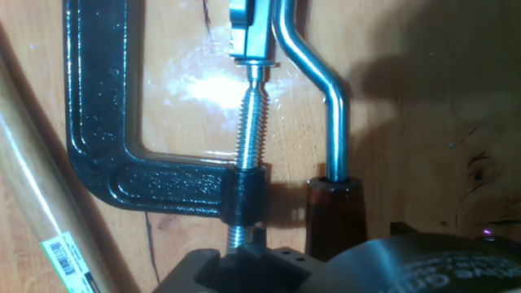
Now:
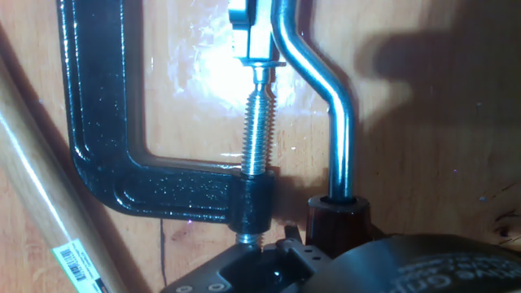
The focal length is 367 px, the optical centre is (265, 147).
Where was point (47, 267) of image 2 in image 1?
[37, 275]
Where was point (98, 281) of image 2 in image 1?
[87, 275]
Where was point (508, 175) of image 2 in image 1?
[471, 118]
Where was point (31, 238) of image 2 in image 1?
[19, 246]
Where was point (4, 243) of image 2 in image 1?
out of view
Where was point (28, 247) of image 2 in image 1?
[16, 256]
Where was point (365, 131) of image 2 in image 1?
hidden
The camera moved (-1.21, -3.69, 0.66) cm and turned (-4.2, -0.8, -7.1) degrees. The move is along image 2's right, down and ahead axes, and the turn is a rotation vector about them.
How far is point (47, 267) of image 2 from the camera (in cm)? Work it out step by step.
Same point in image 1: (37, 275)
Lens distortion: small
Corrected for the turn = (37, 275) rotated by (4.2, 0.8, 7.1) degrees = (36, 217)
Parallax in y = 217 − 267 = -50 px
Pixels from centre = 217 − 147 = 70 px
Depth = (focal length × move down − pixels from centre × move ahead) / parallax = (367 × (-3.69) − 70 × 0.66) / (-50) = (-1354.23 − 46.2) / (-50) = -1400.43 / (-50) = 28.0 cm
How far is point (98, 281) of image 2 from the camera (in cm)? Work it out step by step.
Same point in image 1: (87, 275)
Lens distortion: small
Corrected for the turn = (87, 275) rotated by (4.2, 0.8, 7.1) degrees = (84, 223)
Parallax in y = 223 − 281 = -58 px
Pixels from centre = 223 − 147 = 76 px
Depth = (focal length × move down − pixels from centre × move ahead) / parallax = (367 × (-3.69) − 76 × 0.66) / (-58) = (-1354.23 − 50.16) / (-58) = -1404.39 / (-58) = 24.2 cm
